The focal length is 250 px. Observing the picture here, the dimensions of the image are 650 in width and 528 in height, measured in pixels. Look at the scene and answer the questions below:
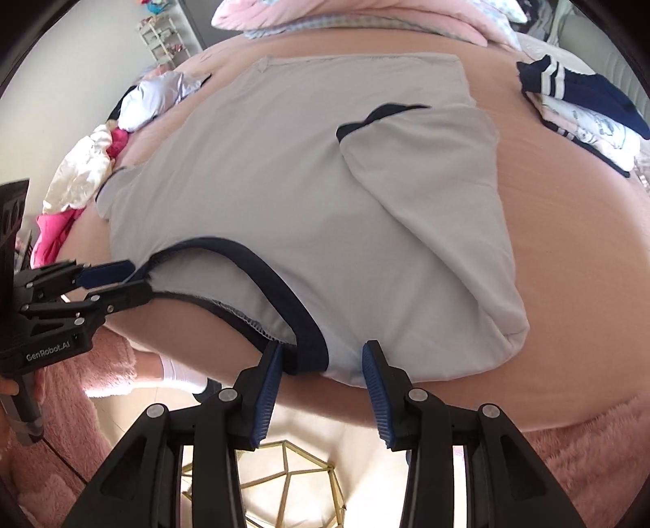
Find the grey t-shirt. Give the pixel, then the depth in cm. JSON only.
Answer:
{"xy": [325, 202], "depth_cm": 15.6}

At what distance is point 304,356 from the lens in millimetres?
118

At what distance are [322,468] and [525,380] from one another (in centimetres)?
51.2

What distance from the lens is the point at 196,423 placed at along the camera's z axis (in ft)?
0.20

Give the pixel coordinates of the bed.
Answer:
[569,284]

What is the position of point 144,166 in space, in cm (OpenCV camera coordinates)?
(-24.2, -15.5, 24.5)

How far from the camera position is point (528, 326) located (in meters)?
0.10

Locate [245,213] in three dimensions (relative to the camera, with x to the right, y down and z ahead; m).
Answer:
(-0.056, -0.049, 0.167)

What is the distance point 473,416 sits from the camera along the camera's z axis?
6.5 centimetres

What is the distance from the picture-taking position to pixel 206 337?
14.1cm

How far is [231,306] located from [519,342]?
16.9cm

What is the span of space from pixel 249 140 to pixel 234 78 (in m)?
0.32

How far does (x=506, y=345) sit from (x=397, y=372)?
68 millimetres

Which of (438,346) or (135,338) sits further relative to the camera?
(135,338)

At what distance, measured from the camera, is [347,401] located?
117 mm

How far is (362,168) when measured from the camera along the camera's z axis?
15.6 cm

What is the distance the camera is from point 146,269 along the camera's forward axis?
6.46 inches

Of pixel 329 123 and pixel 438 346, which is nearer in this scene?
pixel 438 346

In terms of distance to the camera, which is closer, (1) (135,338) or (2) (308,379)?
(2) (308,379)
